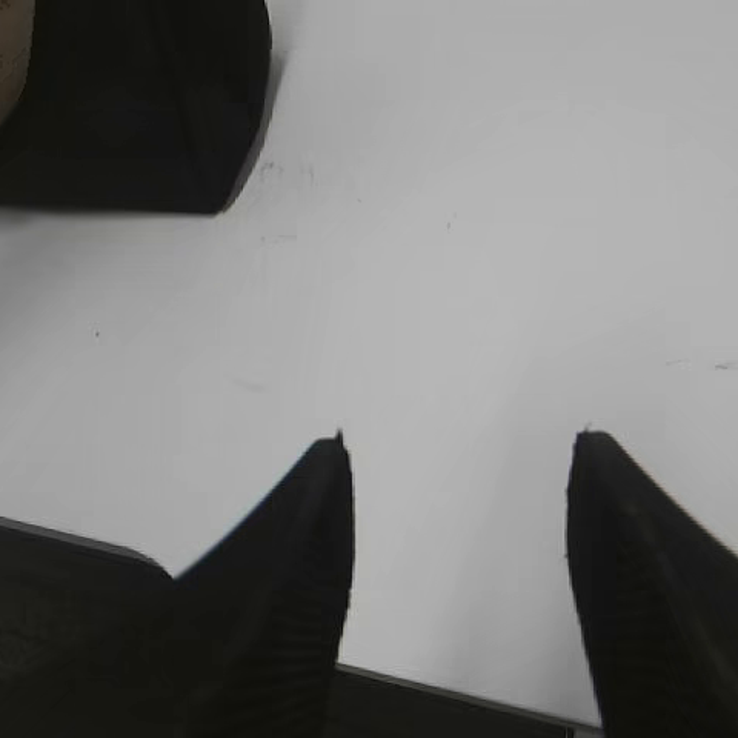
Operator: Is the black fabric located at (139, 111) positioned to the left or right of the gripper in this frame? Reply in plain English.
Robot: The black fabric located at (139, 111) lies to the gripper's left.
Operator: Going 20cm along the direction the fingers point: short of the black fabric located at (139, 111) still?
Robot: Yep
